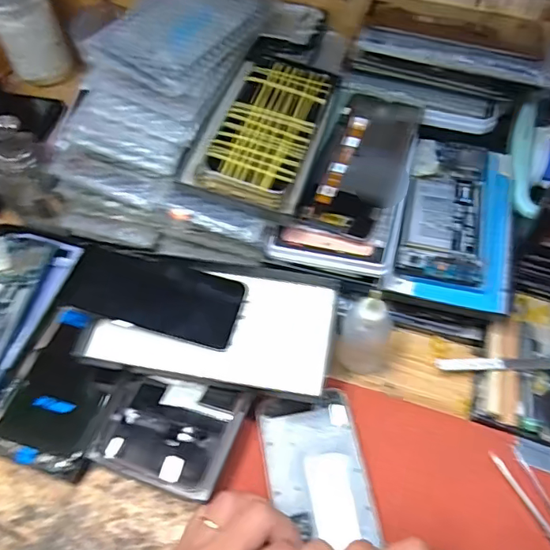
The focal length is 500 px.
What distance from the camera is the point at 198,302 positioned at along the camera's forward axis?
1.374ft

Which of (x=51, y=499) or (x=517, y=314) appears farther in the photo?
(x=517, y=314)

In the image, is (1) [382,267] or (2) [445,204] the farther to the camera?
(2) [445,204]

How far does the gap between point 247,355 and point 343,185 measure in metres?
0.16

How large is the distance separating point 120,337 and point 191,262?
0.297ft

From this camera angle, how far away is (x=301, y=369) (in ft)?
1.25

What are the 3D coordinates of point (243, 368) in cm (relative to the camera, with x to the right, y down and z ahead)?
(-2.4, 7.2, 38.5)

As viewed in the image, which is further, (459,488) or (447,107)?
(447,107)

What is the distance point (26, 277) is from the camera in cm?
45.9

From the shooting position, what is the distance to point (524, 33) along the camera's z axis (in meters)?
0.45

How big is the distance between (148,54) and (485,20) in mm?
308

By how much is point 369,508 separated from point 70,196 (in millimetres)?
349

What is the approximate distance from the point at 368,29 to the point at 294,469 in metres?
0.38

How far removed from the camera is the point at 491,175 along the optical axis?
467 millimetres

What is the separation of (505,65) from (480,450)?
0.32 m

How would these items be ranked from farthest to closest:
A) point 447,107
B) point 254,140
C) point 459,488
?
1. point 447,107
2. point 254,140
3. point 459,488

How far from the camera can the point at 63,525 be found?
0.36 metres

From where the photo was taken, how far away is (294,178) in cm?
40.1

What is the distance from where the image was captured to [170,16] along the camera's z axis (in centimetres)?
41.5

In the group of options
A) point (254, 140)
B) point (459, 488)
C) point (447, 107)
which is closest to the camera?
point (459, 488)

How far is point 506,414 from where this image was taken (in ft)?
1.26

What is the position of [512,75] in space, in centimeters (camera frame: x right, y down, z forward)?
(19.9, -16.7, 42.1)

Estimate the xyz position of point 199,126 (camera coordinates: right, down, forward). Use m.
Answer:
(-0.061, -0.120, 0.404)
